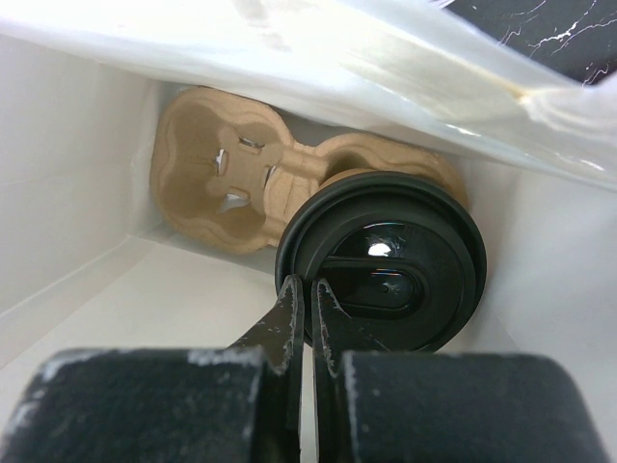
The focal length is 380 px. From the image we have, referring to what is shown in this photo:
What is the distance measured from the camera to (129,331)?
0.204 meters

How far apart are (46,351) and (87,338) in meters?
0.019

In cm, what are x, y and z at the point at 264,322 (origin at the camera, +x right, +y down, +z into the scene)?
(-1.2, 2.2, 9.7)

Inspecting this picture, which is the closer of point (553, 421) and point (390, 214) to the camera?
point (553, 421)

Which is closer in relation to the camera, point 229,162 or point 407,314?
point 407,314

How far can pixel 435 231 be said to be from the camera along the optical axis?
143 millimetres

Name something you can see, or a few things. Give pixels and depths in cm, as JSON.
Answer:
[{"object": "carrier", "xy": [207, 177], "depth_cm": 30.6}, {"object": "coffee", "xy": [386, 284], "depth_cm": 15.4}]

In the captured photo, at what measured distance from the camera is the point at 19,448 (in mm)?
29

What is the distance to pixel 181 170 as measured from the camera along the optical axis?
28.8 centimetres

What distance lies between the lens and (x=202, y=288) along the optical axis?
0.865 ft

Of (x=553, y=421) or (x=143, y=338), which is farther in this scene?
(x=143, y=338)

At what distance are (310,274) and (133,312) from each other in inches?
5.11

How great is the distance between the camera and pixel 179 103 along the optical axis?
25.6cm

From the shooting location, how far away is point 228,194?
0.306 meters

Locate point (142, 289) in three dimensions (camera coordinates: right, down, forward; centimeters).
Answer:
(-10.8, 3.4, 23.9)

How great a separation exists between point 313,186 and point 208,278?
0.344ft

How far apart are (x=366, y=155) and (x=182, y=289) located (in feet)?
0.492

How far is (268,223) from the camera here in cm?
27.3
